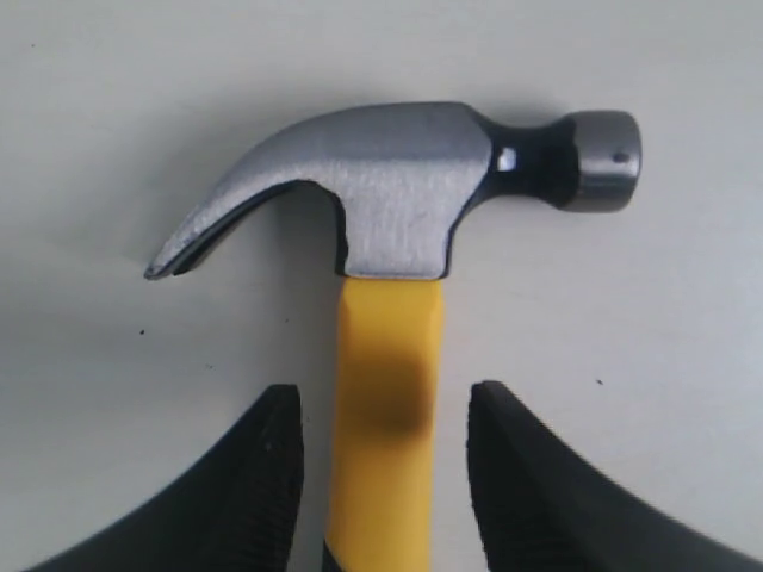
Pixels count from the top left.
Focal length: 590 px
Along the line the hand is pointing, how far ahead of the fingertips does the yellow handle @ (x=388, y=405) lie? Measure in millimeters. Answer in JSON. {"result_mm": 7}
